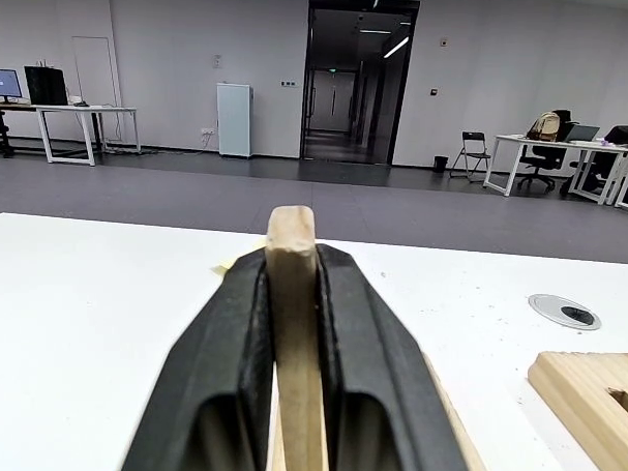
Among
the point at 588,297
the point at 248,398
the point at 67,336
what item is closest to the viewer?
the point at 248,398

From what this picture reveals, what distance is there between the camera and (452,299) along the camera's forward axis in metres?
0.358

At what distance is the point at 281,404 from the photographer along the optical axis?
85mm

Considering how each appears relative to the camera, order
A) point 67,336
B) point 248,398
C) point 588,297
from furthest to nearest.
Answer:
point 588,297
point 67,336
point 248,398

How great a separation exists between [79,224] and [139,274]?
0.201 m

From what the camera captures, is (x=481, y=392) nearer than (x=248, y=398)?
No

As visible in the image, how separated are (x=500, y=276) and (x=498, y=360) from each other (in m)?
0.180

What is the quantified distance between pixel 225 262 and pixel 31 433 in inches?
9.21

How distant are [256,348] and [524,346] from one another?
12.84 inches

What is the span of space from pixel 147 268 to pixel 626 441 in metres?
0.423

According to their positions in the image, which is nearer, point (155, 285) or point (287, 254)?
point (287, 254)

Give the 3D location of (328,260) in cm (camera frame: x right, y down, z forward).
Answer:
(0.3, 0.6, 7.4)

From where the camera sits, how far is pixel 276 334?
0.247ft

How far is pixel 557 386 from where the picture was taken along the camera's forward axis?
0.223m

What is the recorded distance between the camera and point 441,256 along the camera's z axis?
0.464 meters

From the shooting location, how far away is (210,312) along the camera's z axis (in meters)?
0.061

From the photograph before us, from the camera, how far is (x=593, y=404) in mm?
199

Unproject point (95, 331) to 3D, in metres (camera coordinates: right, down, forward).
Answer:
(-0.182, 0.081, 0.259)

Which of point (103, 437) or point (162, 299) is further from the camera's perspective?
point (162, 299)

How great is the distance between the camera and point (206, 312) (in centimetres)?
6.1

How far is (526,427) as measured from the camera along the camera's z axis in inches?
8.33

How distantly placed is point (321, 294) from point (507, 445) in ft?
0.711

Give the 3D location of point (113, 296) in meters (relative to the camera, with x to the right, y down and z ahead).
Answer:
(-0.196, 0.060, 0.306)
